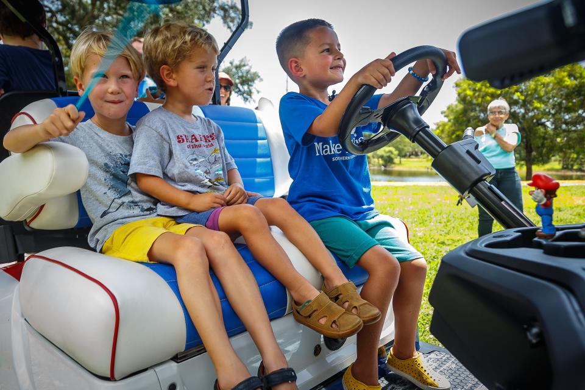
nearer to lens (the make-a-wish blue t-shirt at (325, 165) / the mario figurine): The mario figurine.
the brown leather sandal at (330, 315)_width: 0.07 meters.
farther of the boy in gray t-shirt at (220, 189) and the brown leather sandal at (330, 315): The boy in gray t-shirt.
longest side of the mario figurine: 0.10 meters.
